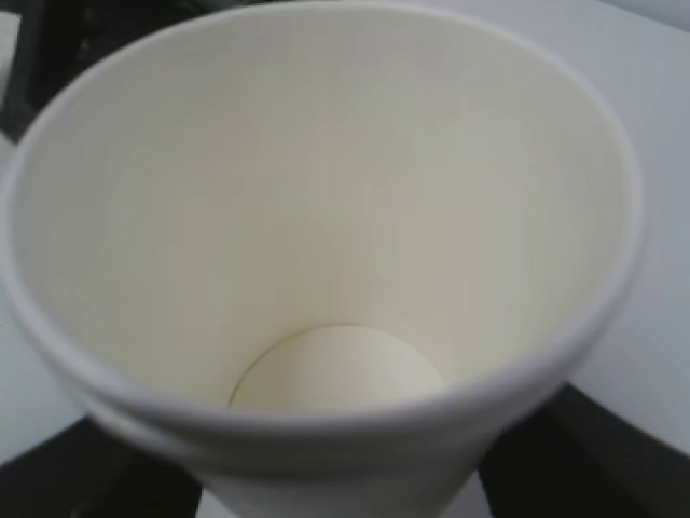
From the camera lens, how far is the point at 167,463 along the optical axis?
0.272ft

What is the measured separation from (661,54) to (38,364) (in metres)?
0.390

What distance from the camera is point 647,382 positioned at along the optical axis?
0.609ft

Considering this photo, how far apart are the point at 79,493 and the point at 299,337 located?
0.108 meters

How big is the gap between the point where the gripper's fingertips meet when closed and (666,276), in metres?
0.164

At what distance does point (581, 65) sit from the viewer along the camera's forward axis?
0.342m

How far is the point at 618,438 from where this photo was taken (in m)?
0.073

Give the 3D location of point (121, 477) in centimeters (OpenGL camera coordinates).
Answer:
(-2.8, -2.9, -6.6)

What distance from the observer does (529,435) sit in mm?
81

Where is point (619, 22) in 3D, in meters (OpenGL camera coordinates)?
(0.195, 0.156, -0.383)

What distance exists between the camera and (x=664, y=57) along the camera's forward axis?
343 millimetres

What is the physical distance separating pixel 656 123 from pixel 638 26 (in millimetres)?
124

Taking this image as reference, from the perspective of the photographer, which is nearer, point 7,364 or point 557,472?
point 557,472

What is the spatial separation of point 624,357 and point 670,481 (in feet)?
0.481

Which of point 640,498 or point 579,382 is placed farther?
point 579,382

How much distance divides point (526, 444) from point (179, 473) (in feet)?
0.185

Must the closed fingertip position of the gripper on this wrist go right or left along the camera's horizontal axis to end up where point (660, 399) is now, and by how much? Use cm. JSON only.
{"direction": "right", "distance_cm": 10.7}

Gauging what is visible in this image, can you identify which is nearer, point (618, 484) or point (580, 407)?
point (618, 484)

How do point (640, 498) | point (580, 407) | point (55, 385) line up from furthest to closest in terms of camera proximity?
point (55, 385) > point (580, 407) > point (640, 498)

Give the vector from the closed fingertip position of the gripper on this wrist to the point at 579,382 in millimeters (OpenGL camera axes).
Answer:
(83, -25, -66)

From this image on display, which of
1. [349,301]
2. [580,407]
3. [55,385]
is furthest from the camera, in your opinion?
[55,385]

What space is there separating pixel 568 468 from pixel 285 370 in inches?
4.16

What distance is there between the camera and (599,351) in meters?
0.196

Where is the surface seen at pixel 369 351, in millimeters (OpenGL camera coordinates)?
(7, -35, -164)

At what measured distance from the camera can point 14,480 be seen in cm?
6.4

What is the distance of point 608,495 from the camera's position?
0.194ft

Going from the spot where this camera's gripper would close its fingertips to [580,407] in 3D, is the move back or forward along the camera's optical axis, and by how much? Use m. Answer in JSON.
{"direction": "back", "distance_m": 0.039}
